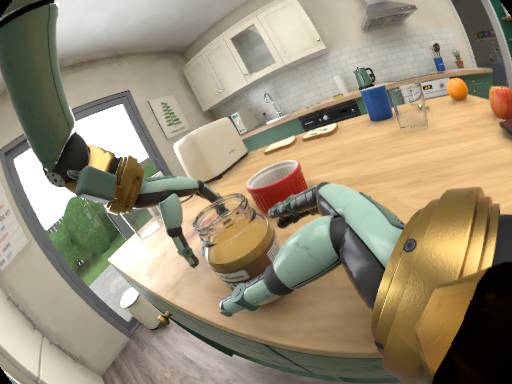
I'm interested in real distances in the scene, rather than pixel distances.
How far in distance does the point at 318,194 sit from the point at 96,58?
2.603 metres

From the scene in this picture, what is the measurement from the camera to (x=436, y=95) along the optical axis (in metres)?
0.951

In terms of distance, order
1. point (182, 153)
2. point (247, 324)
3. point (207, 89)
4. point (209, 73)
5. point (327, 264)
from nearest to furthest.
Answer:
point (327, 264) → point (247, 324) → point (182, 153) → point (209, 73) → point (207, 89)

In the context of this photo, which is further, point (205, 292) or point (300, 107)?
point (300, 107)

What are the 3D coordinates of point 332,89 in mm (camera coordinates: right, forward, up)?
(925, 1896, 1240)

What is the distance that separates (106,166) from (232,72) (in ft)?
7.624

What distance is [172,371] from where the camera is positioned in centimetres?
75.3

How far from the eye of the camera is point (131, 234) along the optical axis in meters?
1.483

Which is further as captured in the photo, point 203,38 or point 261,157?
point 203,38

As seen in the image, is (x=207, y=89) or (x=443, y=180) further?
(x=207, y=89)

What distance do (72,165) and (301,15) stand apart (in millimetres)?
2252

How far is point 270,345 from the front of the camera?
4.50 inches

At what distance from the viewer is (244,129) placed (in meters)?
2.219

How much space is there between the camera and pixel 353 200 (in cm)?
7.7

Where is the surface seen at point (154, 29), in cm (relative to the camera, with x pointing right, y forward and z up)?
(-119.5, 136.8, 191.3)

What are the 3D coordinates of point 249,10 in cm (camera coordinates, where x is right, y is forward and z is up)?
(-8.6, 163.3, 239.2)

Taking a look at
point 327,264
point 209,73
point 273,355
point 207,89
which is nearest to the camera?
point 327,264

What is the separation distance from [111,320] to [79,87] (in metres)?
2.268

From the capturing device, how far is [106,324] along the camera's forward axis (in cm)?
97.3

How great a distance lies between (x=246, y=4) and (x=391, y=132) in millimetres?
2711

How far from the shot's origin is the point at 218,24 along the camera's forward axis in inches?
73.68

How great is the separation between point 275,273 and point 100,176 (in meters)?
0.117

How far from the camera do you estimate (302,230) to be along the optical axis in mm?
81
